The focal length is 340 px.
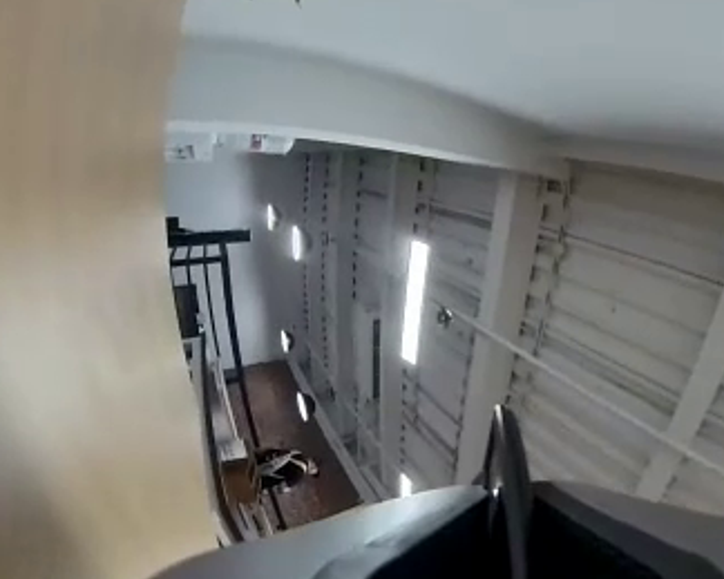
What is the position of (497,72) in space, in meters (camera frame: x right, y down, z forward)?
(0.400, -0.761, 0.994)

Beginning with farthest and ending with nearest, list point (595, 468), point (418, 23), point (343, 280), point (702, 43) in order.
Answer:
point (343, 280) > point (595, 468) > point (418, 23) > point (702, 43)

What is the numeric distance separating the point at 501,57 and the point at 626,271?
1.63 meters

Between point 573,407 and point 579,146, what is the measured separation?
1951 millimetres

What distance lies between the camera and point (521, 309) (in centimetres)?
253.7

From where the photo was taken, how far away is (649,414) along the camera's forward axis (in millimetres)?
1553

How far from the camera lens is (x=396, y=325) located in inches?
175.40

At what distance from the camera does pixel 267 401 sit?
637.8 centimetres

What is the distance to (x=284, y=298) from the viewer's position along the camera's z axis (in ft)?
22.83

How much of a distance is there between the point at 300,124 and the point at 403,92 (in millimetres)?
463

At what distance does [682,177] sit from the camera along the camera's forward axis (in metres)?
1.14

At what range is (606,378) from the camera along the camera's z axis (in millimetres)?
1863

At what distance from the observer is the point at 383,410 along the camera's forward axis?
4763 millimetres

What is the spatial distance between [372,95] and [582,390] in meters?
1.97

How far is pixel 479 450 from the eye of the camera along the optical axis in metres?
3.04

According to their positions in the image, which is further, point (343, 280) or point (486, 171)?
point (343, 280)

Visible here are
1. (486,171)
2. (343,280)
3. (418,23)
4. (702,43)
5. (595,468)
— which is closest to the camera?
(702,43)

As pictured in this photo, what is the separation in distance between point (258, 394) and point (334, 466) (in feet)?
6.33

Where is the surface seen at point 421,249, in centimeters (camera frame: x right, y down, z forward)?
(48.6, -34.8, 286.6)

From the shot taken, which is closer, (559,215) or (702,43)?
(702,43)

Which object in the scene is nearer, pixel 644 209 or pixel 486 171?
pixel 644 209

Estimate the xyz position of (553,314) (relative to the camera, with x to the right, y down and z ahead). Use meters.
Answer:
(1.435, 0.181, 2.279)

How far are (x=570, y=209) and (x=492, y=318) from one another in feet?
3.38
